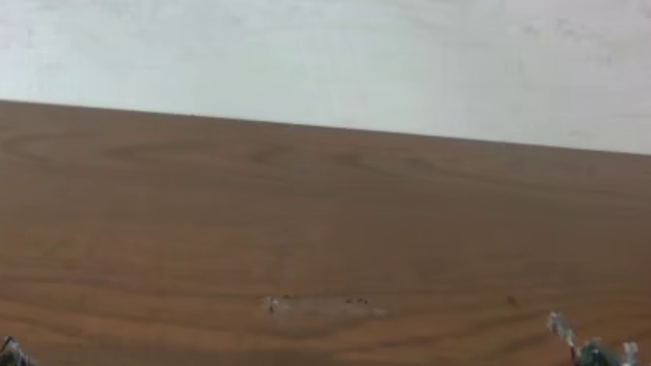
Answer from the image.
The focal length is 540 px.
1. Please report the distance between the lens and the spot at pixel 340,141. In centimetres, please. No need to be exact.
About 59 cm.
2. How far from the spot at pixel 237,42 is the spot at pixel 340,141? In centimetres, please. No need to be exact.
Somewhere around 15 cm.
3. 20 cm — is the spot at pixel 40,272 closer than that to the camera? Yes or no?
no
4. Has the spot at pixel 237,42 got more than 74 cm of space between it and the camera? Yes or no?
no
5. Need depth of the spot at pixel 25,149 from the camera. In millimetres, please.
Depth: 487 mm.
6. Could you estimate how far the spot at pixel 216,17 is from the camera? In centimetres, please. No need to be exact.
Around 56 cm.
